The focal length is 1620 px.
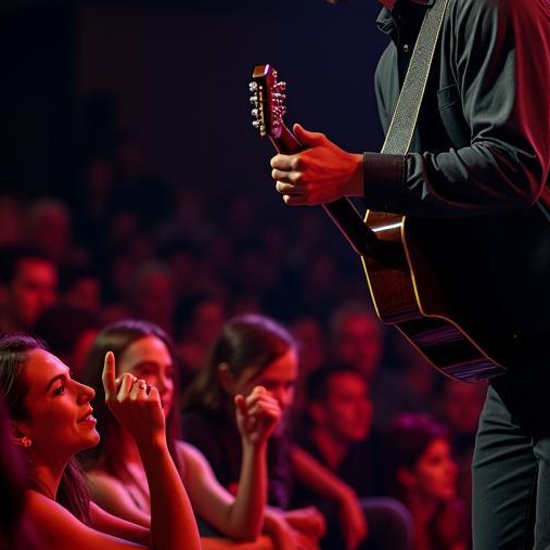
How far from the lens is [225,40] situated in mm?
11952

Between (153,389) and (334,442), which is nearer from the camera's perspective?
(153,389)

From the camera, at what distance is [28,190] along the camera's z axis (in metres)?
11.6

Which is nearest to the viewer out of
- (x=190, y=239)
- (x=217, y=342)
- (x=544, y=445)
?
(x=544, y=445)

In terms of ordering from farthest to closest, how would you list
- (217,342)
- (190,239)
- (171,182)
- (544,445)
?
(171,182) > (190,239) > (217,342) > (544,445)

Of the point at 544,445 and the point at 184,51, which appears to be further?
the point at 184,51

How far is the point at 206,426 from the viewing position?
15.5 feet

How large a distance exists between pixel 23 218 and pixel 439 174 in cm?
641

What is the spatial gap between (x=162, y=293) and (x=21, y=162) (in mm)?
5305

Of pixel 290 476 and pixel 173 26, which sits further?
pixel 173 26

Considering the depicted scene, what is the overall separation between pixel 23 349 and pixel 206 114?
902cm

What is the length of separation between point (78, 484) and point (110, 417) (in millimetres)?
733

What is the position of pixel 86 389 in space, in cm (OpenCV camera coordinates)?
(-34, 21, 295)

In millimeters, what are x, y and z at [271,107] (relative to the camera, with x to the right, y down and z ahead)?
(-5, -272, 2632)

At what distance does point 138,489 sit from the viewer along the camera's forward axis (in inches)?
155

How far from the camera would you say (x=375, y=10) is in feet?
35.9

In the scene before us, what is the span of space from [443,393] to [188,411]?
2.77 meters

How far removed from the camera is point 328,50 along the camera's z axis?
12104 millimetres

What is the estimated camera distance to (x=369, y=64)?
12147mm

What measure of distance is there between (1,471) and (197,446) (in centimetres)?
293

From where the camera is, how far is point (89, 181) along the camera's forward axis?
9364 millimetres

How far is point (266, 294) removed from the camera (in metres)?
8.85

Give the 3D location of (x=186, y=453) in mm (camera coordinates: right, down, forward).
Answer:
(-236, 473, 4328)
